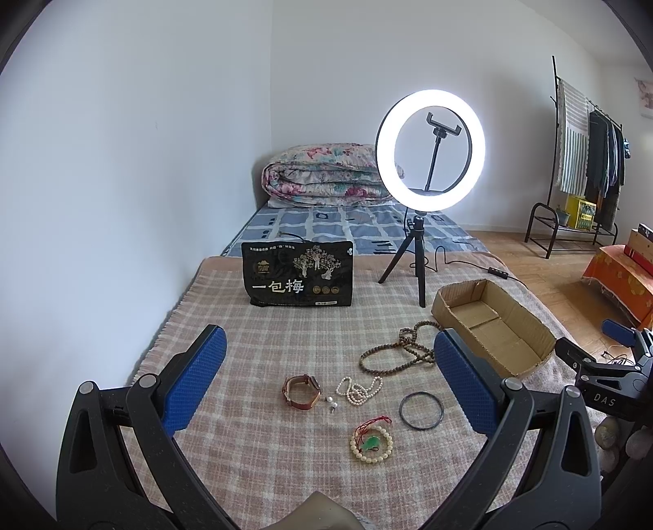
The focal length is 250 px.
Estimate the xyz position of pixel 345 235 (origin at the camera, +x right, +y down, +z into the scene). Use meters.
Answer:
(0.071, -0.080, 0.958)

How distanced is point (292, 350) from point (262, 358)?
5.9 centimetres

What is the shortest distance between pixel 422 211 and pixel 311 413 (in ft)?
1.521

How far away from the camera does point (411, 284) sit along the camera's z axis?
633 mm

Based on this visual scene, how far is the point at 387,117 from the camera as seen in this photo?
1.244 ft

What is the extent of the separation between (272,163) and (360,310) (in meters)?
0.935

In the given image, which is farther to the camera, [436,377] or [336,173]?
[336,173]

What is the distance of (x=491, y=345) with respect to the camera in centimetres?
40.4

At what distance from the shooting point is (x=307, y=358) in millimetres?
420

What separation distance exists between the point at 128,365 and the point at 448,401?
0.574 meters

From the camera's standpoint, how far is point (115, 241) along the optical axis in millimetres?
338

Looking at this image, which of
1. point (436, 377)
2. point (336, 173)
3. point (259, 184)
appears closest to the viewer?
point (436, 377)

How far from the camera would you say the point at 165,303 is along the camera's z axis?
1.645 ft

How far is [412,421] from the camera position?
29.6 centimetres

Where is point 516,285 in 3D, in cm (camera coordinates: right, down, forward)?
(56.4, 8.5, 58.9)

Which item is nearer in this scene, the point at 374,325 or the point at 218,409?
the point at 218,409

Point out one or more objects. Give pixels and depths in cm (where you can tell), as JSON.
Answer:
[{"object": "dark bangle", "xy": [421, 410]}, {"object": "brown leather watch", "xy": [301, 391], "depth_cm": 35.5}, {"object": "long brown bead necklace", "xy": [402, 351]}, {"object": "white pearl strand", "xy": [358, 389]}, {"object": "checked blanket", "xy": [253, 351], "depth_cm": 43.0}, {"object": "black snack bag", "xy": [297, 274], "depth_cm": 53.5}]

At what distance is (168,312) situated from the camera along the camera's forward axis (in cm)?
51.1
